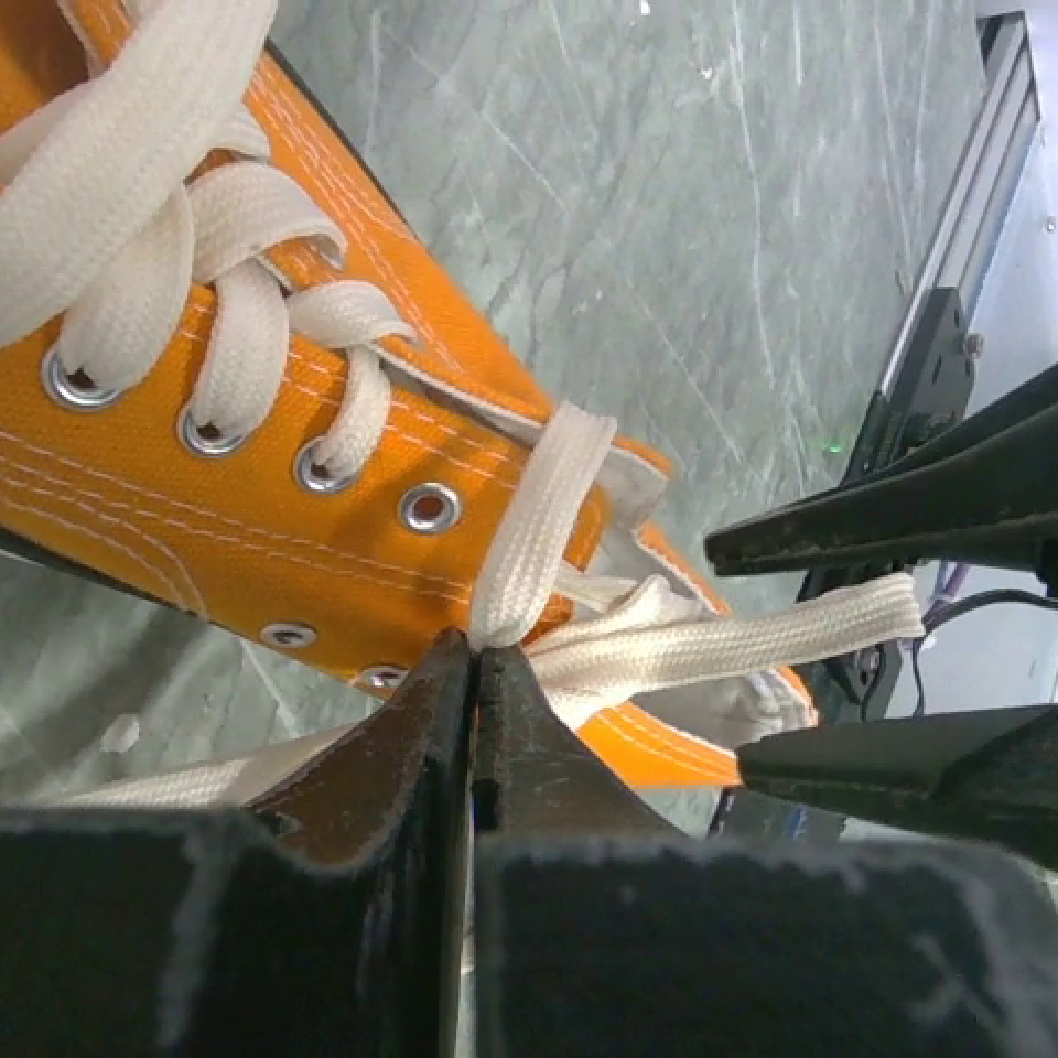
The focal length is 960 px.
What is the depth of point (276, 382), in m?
0.118
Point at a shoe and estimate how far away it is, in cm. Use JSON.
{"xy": [25, 296], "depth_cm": 9.3}
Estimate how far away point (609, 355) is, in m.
0.260
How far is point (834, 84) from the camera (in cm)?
35.0
